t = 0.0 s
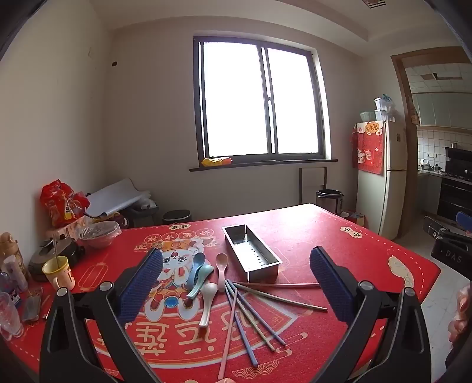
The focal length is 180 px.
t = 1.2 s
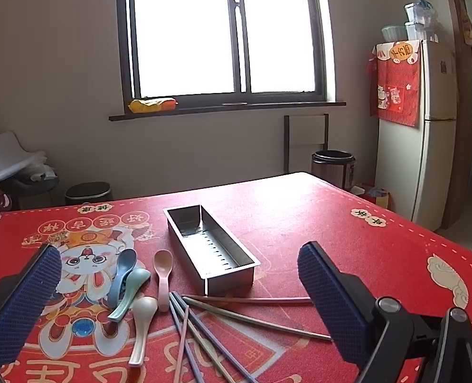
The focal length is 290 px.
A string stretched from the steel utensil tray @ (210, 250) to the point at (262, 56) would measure 157.0 cm.
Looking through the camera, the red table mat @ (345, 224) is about 65.3 cm away.
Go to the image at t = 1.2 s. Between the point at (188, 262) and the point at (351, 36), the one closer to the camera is the point at (188, 262).
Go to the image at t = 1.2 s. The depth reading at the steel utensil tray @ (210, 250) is 57.0 cm.
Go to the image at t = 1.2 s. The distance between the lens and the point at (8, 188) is 95.1 cm.
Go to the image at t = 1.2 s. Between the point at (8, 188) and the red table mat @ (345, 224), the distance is 123.5 cm.
